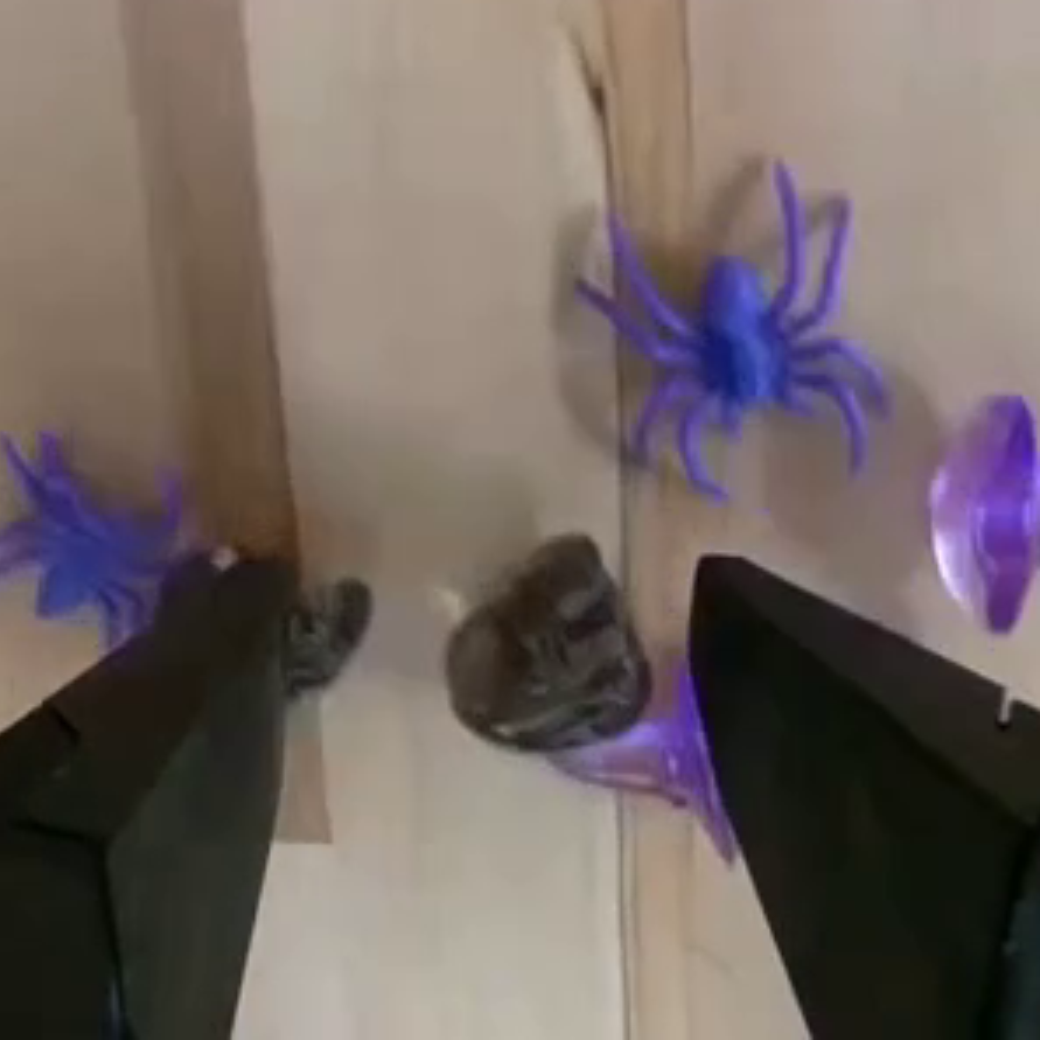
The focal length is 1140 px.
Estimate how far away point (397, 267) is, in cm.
11.8
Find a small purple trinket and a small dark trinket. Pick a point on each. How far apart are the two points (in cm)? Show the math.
Small purple trinket: pixel (1027, 509), depth ≈ 11.2 cm
Small dark trinket: pixel (544, 653), depth ≈ 12.5 cm
Difference in the image plane ≈ 4.9 cm
Depth difference = 12.5 - 11.2 = 1.3 cm
Straight-line distance = √(difference in the image plane² + depth difference²) = √(4.9² + 1.3²) = 5.1 cm
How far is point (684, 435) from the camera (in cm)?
11.8
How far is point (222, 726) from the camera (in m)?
0.077
